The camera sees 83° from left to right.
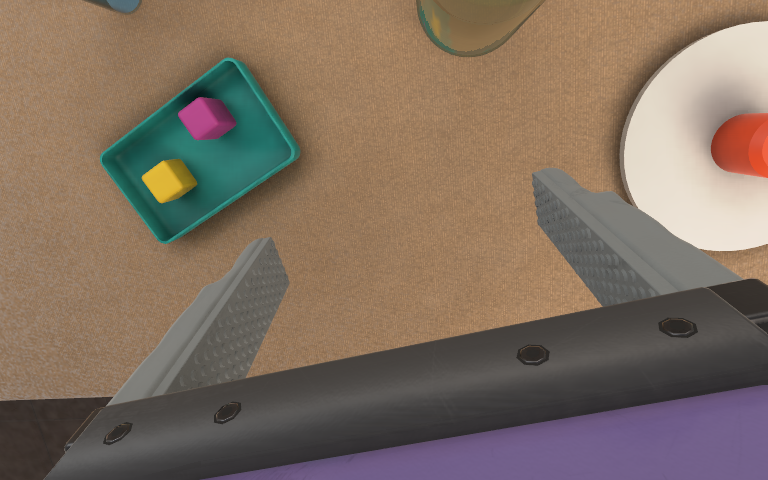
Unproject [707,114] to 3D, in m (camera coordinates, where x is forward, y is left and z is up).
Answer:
(0.386, -0.287, 0.111)

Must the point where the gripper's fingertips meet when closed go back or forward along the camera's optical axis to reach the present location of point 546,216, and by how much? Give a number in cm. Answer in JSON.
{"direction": "back", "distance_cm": 2.1}

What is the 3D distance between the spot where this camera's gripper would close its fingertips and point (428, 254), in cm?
27.7

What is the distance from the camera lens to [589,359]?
2.44 inches

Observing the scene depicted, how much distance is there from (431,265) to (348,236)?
0.09 meters

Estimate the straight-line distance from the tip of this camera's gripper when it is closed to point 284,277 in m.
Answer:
0.06

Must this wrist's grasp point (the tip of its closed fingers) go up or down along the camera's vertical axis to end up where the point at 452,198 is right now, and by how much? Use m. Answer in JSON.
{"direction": "up", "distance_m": 0.038}

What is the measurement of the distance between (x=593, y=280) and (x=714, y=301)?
0.206 feet

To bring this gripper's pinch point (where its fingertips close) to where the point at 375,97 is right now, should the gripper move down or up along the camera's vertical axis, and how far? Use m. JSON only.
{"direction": "up", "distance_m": 0.135}

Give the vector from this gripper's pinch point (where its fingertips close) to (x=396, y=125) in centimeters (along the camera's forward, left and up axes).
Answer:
(24.3, -0.4, 10.9)

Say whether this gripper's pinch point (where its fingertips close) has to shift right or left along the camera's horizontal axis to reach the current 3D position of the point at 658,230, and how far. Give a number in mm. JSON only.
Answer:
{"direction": "right", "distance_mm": 60}

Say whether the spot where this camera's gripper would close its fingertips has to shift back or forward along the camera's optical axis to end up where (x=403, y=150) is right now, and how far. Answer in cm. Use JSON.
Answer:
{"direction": "forward", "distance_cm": 24.9}

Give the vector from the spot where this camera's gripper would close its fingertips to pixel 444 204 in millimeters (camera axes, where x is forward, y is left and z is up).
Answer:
(259, -54, 32)

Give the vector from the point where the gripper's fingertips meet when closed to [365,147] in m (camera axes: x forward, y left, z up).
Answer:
(0.252, 0.027, 0.089)

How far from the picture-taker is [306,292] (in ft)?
1.59

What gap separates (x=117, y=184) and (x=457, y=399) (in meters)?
0.48

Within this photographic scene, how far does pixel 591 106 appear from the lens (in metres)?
0.41

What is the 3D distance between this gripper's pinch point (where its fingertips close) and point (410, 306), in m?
0.30

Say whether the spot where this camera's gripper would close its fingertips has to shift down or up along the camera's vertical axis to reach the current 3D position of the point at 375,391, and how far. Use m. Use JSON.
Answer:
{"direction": "down", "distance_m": 0.027}

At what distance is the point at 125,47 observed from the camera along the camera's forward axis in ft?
1.43
